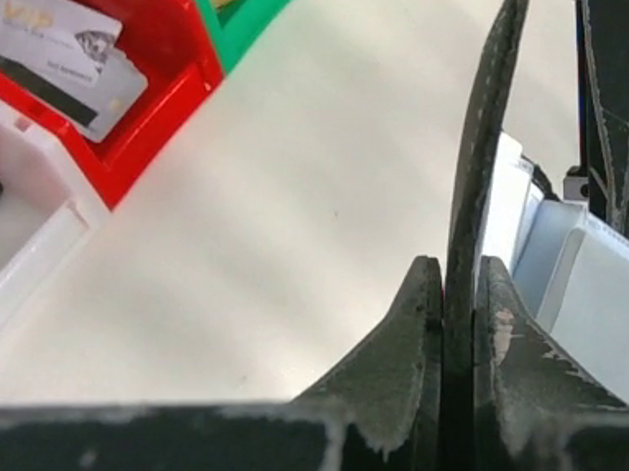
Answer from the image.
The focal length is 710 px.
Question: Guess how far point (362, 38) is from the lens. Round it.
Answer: 59 cm.

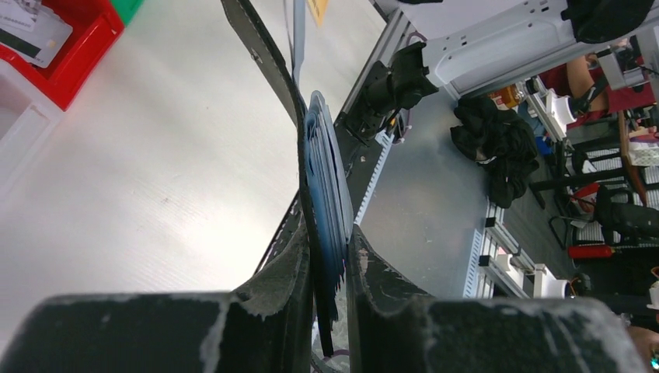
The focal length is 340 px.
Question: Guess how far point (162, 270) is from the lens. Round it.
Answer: 37 cm.

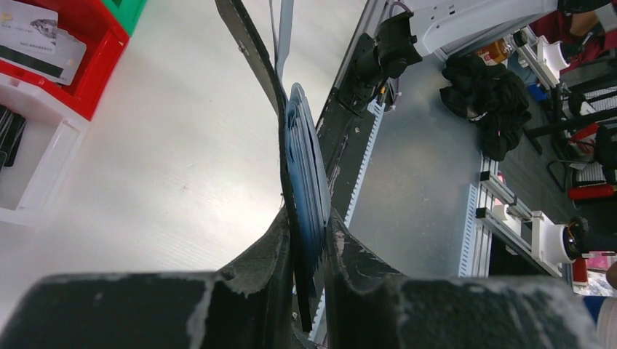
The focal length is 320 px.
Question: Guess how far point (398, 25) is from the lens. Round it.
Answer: 53 cm.

